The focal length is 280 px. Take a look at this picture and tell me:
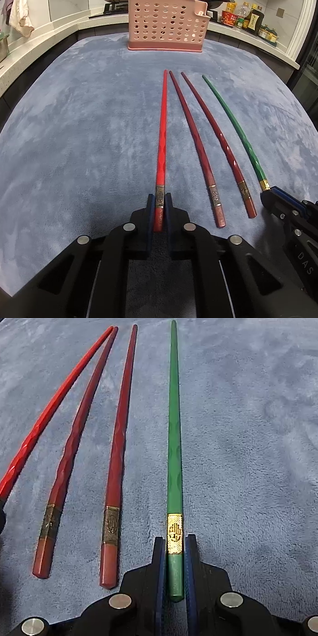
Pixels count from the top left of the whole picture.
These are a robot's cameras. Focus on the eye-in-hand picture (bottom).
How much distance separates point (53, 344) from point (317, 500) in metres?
0.30

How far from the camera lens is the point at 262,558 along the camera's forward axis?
0.376 feet

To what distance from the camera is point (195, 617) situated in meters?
0.07

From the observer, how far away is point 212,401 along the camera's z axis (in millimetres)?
173

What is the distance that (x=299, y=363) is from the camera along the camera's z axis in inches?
7.10

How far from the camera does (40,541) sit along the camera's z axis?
0.456ft

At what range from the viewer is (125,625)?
69mm

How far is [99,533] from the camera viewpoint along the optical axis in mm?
139

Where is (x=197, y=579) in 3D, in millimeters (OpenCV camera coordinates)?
(12, 33, 88)

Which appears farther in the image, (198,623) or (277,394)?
(277,394)

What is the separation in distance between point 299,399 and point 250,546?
0.10m

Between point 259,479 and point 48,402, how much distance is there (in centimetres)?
17.2

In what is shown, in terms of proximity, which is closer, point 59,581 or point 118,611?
point 118,611

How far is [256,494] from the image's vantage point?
0.13 meters

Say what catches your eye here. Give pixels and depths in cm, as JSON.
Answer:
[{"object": "green chopstick", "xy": [174, 425], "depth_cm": 16.7}]

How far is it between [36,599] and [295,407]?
185 millimetres

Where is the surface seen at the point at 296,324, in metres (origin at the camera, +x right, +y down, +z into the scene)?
(0.126, -0.143, 0.212)

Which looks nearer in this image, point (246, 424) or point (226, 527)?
point (226, 527)
